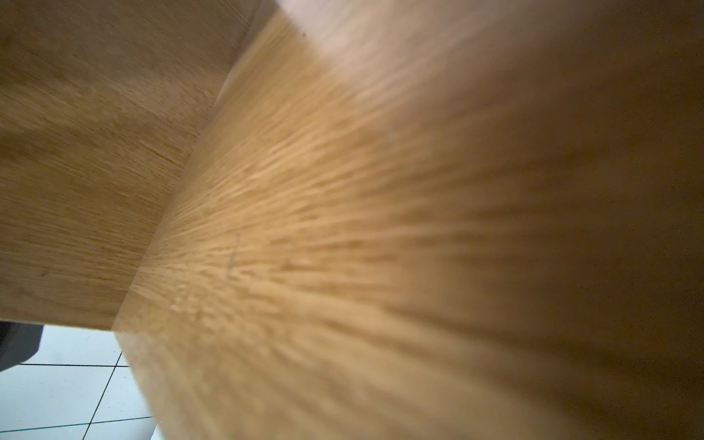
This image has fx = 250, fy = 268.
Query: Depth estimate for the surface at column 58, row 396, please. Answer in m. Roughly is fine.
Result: 0.60 m
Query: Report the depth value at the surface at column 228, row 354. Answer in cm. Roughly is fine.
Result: 6 cm
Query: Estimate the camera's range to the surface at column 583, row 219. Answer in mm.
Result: 25 mm
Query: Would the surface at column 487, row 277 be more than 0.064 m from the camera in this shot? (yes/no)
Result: no
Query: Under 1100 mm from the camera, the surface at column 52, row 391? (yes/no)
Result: yes
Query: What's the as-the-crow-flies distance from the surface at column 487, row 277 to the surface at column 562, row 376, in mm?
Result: 10 mm
